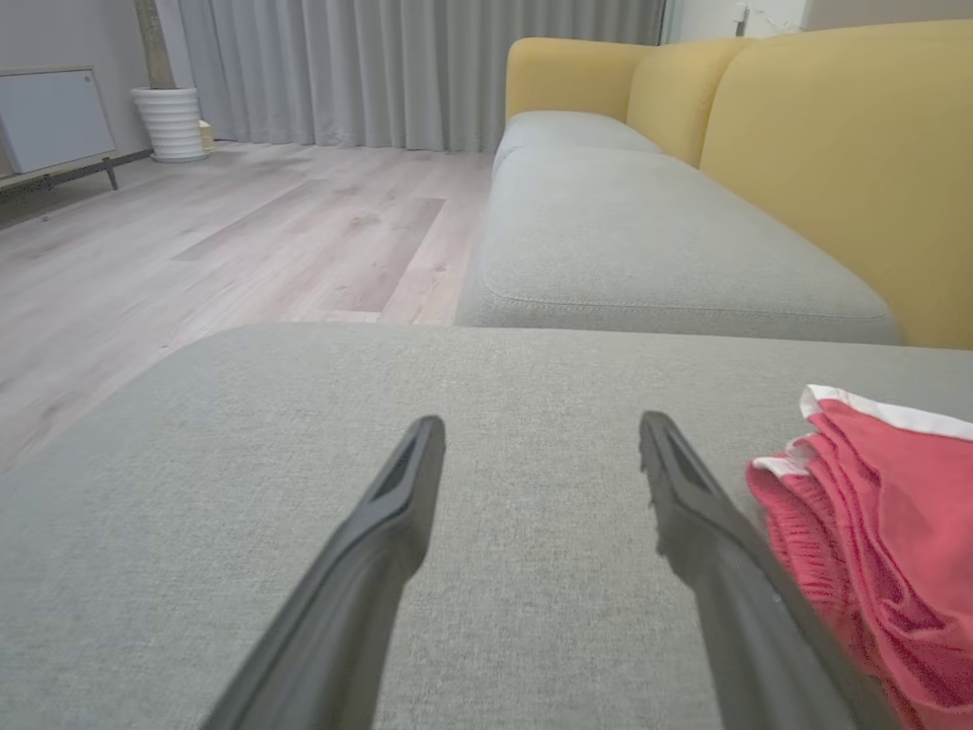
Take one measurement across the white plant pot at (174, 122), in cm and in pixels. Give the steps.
True span ≈ 27.2 cm
Endpoints: (146, 127), (198, 119)
Span in the image = √((198 − 146)² + (127 − 119)²) = 53 px
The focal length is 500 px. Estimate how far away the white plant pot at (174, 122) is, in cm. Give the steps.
Distance = focal length × true span / span in the image = 500 × 27.2 / 53 = 256.6 cm
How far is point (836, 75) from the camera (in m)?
0.846
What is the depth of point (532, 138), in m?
1.580
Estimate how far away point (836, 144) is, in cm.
83.1
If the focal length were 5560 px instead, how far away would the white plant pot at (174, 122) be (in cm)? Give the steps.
Distance = focal length × true span / span in the image = 5560 × 27.2 / 53 = 2853.4 cm
